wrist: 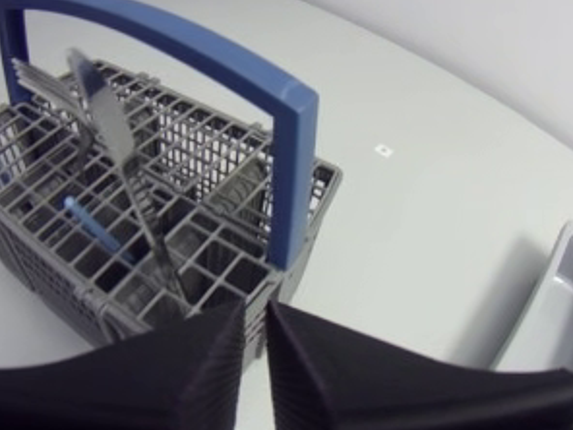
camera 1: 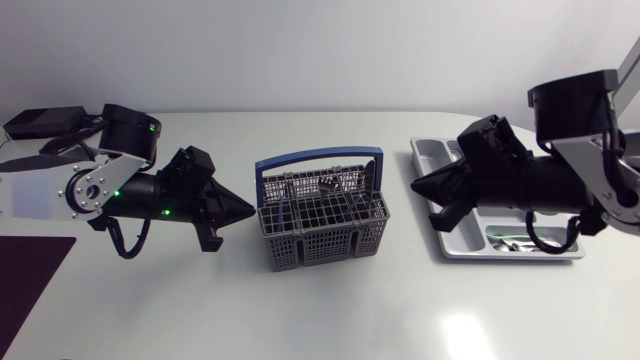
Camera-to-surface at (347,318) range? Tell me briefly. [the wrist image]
Maybe 333 millimeters.
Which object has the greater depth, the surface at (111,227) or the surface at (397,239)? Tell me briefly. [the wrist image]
The surface at (397,239) is further away.
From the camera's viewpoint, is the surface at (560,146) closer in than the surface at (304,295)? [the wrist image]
No
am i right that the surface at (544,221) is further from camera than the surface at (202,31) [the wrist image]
Yes
